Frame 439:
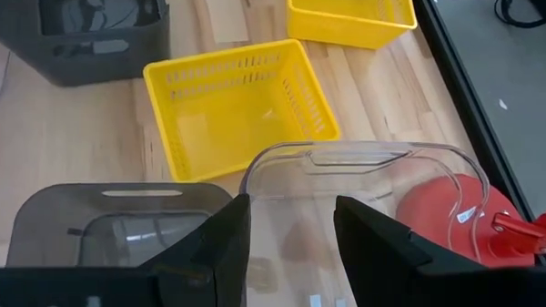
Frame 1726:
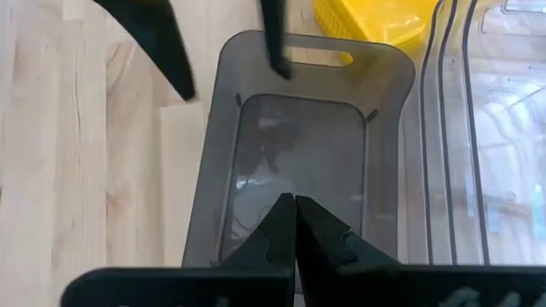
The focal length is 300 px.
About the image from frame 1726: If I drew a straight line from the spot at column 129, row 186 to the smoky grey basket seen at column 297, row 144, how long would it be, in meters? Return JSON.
{"value_m": 0.154}
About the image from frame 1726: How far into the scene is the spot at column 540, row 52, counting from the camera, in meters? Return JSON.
{"value_m": 0.310}
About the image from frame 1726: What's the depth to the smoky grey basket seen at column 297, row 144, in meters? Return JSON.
{"value_m": 0.273}
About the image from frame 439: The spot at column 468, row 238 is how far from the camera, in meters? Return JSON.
{"value_m": 0.301}
